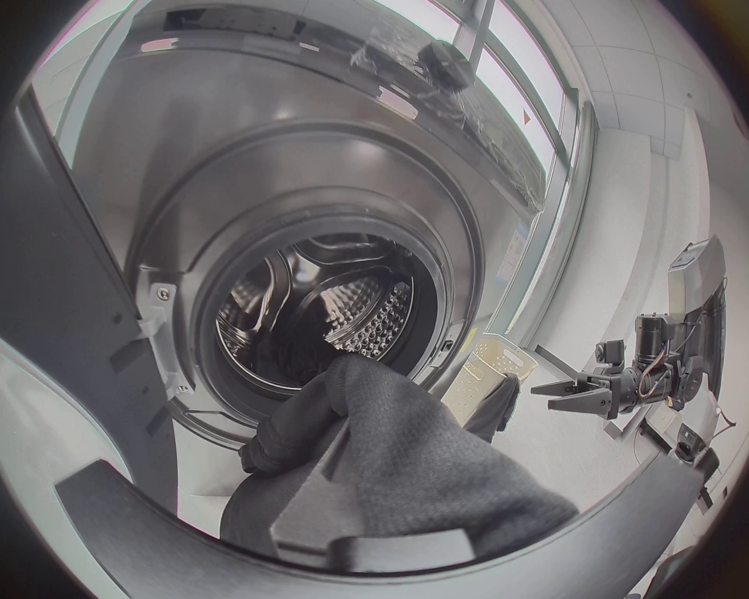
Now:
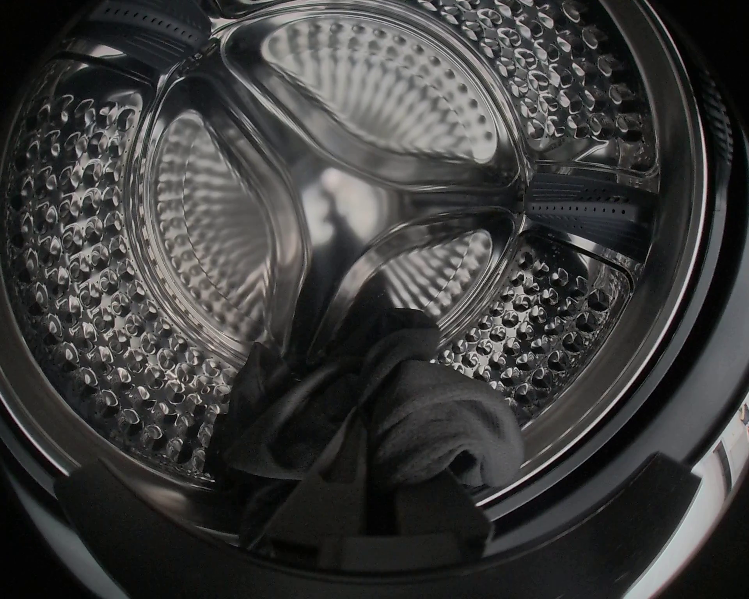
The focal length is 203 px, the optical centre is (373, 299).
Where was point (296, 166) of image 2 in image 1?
[289, 253]
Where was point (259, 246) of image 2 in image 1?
[268, 282]
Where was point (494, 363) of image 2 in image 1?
[377, 341]
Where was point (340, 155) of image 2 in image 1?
[307, 250]
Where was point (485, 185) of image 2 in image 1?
[373, 256]
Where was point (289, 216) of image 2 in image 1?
[284, 272]
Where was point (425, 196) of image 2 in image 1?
[341, 264]
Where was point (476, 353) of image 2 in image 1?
[369, 337]
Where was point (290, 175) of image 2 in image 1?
[286, 256]
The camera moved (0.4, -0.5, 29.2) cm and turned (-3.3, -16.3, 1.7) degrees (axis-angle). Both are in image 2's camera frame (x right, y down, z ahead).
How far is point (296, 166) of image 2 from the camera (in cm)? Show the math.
Match in image 1: (289, 253)
Lens distortion: too large to triangulate
Estimated depth ≈ 14.9 cm
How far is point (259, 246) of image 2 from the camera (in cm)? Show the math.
Match in image 1: (268, 282)
Lens distortion: too large to triangulate
Estimated depth ≈ 18.3 cm
